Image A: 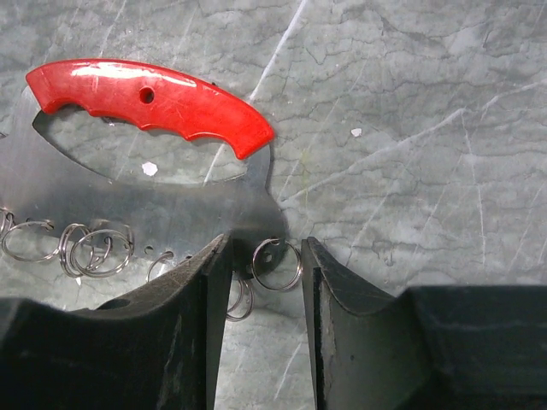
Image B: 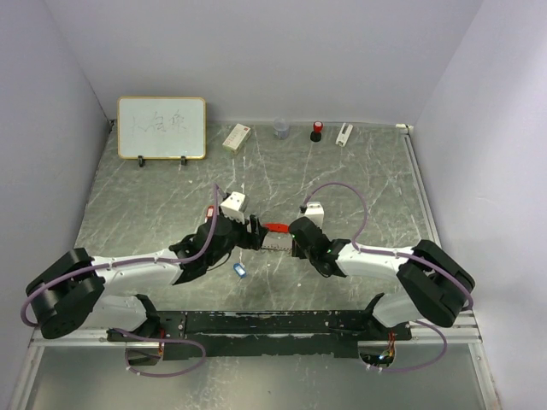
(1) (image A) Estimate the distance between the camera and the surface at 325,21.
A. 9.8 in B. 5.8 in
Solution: B
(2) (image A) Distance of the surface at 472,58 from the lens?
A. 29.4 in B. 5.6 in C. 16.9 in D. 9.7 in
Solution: B
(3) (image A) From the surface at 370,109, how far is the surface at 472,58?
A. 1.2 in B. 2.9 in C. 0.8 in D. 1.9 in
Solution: D
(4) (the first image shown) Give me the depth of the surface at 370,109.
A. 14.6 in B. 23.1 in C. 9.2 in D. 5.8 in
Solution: D
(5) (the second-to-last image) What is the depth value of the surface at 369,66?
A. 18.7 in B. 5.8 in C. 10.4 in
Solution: B
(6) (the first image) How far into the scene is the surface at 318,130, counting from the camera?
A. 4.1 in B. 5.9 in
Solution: B
